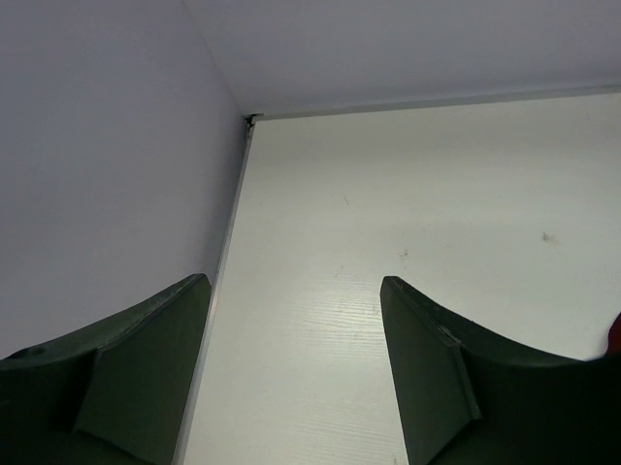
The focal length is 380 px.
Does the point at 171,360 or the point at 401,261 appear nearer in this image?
the point at 171,360

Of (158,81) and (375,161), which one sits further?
(375,161)

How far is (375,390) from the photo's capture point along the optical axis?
0.48 meters

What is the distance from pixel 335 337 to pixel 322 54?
0.46 metres

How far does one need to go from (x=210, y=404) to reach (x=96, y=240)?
273 millimetres

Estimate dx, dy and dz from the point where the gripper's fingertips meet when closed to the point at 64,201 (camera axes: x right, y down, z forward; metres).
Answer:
(-0.234, -0.054, 0.221)

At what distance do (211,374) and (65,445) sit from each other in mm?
512

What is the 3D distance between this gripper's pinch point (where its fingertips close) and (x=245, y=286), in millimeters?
459

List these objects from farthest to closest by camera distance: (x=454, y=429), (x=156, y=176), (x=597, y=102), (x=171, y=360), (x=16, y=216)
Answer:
(x=597, y=102) → (x=156, y=176) → (x=16, y=216) → (x=171, y=360) → (x=454, y=429)

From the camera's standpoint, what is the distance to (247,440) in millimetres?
493

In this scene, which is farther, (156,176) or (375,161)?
(375,161)

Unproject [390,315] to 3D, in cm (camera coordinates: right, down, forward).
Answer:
(2.9, 2.6, 13.1)

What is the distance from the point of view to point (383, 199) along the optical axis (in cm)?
60.9

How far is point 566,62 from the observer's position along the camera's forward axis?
594 mm

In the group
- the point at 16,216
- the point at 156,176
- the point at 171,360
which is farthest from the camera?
the point at 156,176

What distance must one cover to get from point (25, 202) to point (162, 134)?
0.748 ft

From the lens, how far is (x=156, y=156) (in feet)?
1.68

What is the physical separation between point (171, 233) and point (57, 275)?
191 mm

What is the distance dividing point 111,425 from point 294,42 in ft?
2.14

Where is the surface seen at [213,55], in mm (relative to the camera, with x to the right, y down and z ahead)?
(-162, -321, 659)

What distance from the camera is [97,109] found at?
412 mm

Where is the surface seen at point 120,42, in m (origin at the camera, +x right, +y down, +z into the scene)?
(-0.221, -0.234, 0.445)

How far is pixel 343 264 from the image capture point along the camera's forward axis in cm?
57.3

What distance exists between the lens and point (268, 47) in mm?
634

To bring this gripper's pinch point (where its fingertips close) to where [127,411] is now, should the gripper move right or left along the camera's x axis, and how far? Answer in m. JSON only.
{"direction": "left", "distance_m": 0.034}

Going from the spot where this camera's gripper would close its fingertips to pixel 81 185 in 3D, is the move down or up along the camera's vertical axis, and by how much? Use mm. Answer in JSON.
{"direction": "up", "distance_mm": 72}

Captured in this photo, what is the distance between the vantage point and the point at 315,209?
2.065 feet
